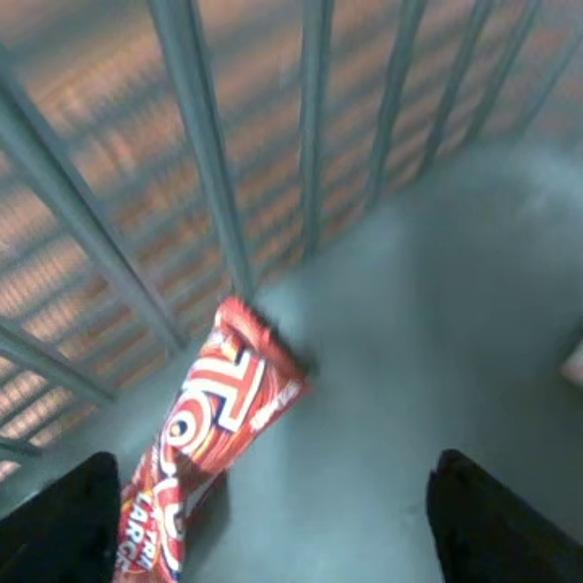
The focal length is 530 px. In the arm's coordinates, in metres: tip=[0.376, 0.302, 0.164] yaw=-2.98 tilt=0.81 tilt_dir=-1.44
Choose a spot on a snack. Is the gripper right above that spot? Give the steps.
Snack: at (245, 378)
Where the gripper would land: (260, 485)
Error right in the image ≈ -0.007 m
Error up in the image ≈ 0.039 m
Image right, in the arm's axes = (cos(yaw), sin(yaw)) = (cos(-2.98), sin(-2.98)) = (-0.987, -0.161)
Image up, in the arm's axes = (-sin(yaw), cos(yaw)) = (0.161, -0.987)
Move = error right × image right + error up × image up = -0.007 × (-0.987, -0.161) + 0.039 × (0.161, -0.987) = (0.013, -0.037) m
Target = tip + move = (0.376, 0.302) + (0.013, -0.037) = (0.389, 0.265) m
Distance to move = √(0.013² + (-0.037)²) = 0.039 m
Lined up (within 0.02 m)? 0.039 ≥ 0.02, so no
